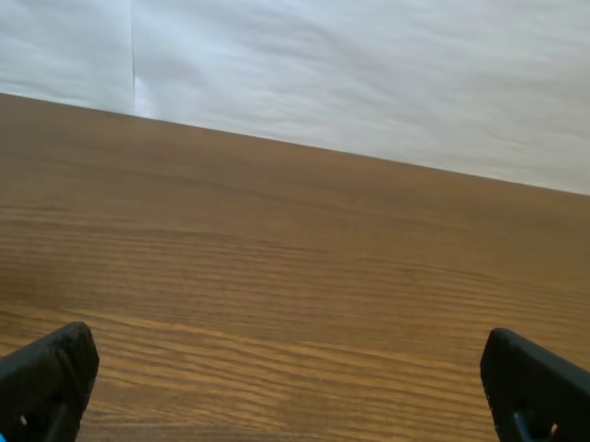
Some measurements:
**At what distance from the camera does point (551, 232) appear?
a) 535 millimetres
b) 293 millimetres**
a) 535 millimetres

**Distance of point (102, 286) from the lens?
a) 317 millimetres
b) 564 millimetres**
a) 317 millimetres

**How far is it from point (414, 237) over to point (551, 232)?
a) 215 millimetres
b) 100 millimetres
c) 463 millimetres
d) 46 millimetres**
a) 215 millimetres

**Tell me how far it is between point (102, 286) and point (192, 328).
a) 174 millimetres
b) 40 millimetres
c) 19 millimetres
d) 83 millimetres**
d) 83 millimetres

